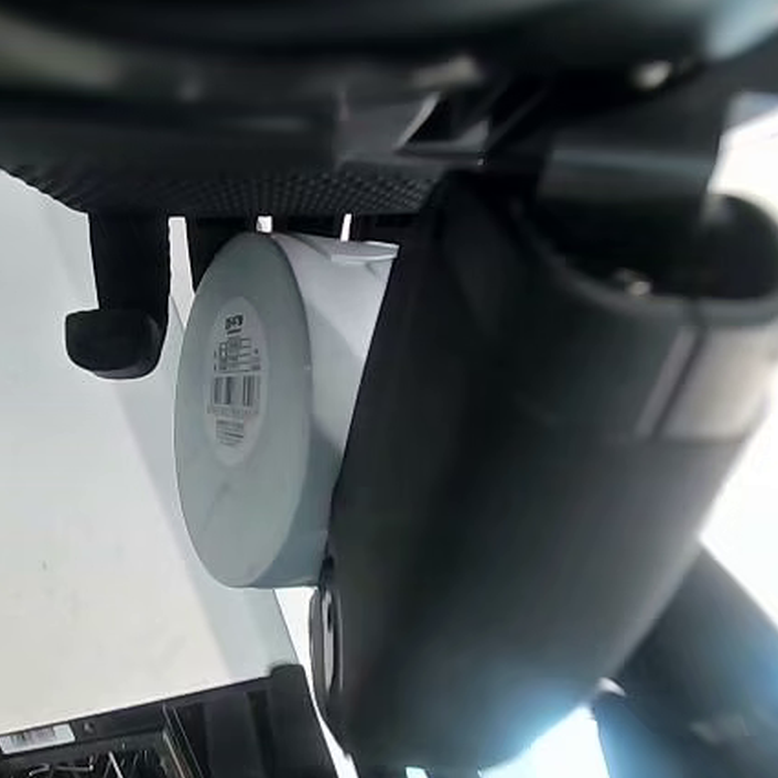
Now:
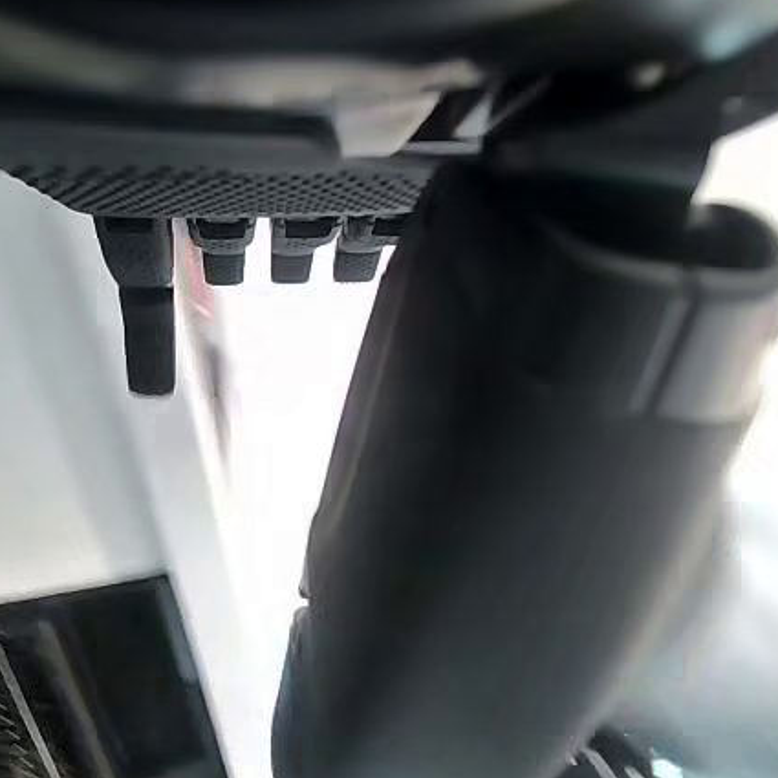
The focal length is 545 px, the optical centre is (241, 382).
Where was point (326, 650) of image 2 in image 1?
on the gripper
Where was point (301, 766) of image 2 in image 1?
on the gripper
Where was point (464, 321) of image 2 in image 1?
on the gripper
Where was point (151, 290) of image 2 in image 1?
moved
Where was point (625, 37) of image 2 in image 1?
on the gripper
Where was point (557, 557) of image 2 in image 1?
on the gripper
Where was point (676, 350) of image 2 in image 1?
on the gripper
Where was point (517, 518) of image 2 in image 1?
on the gripper
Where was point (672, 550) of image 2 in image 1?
on the gripper
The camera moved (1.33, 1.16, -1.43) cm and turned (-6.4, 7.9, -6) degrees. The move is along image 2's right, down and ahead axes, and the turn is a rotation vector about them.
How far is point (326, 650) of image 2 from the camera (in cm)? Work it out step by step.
Match in image 1: it moves with the camera, so can't triangulate
Estimated depth ~ 7.5 cm
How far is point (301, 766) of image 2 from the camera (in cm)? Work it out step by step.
Match in image 1: it moves with the camera, so can't triangulate
Estimated depth ~ 8.4 cm
